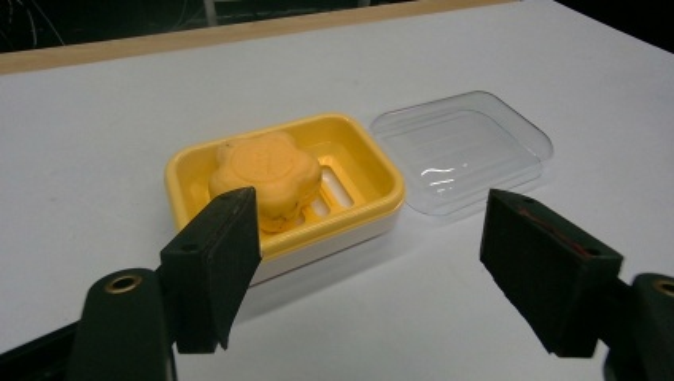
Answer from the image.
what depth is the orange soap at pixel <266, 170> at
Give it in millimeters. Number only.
191

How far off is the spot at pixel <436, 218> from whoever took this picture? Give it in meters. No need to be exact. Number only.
0.24

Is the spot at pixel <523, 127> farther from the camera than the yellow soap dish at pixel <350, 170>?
Yes

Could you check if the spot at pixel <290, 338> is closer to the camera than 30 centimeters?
Yes

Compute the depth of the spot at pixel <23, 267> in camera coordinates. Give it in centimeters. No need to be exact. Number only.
19

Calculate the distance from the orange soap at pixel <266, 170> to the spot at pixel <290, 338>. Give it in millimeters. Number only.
90

